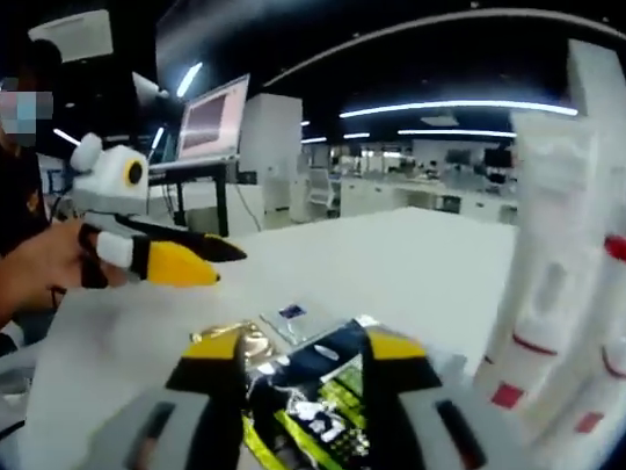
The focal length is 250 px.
Distance (the point at x=119, y=248, the black-and-green sachet seen at x=308, y=409): 178 mm
Distance (the gold sachet seen at x=257, y=341, the monitor seen at x=211, y=118): 680 mm
Distance (the point at x=507, y=173, the point at x=196, y=351): 5177 mm
Distance (the point at x=444, y=85, the point at x=395, y=308): 4417 mm
